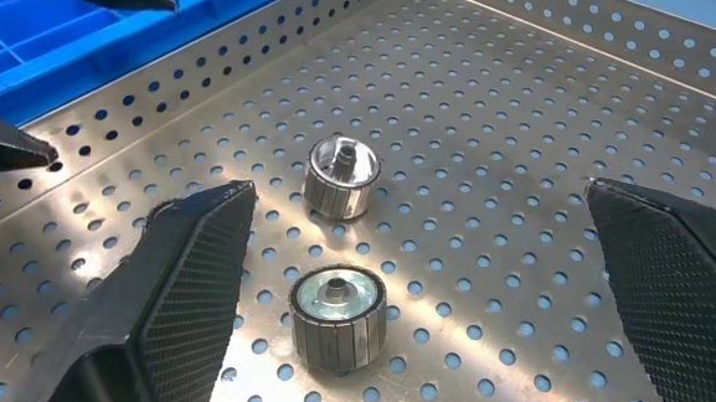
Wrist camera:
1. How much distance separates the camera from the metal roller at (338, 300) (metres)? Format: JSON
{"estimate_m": 0.187}
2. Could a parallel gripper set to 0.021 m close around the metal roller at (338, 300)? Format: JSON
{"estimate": false}
